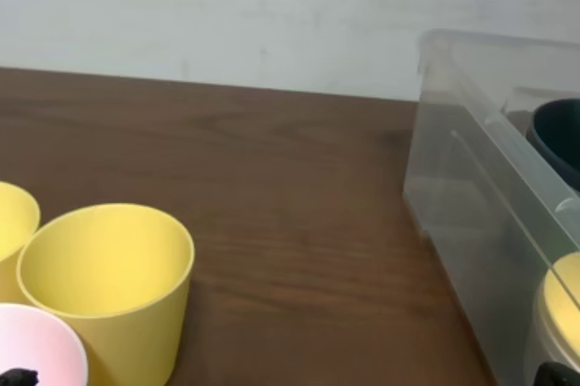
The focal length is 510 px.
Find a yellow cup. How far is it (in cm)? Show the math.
Pixel: (107, 259)
Endpoints: (75, 211), (170, 371)
Apparent size = √((170 − 75)² + (371 − 211)²) = 186 px
True size ≈ 9.5 cm
Depth = focal length × true size ÷ apparent size = 510 × 9.5 ÷ 186 = 26.0 cm
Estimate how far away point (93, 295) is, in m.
0.278
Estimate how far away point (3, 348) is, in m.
0.208
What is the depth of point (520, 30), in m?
0.576
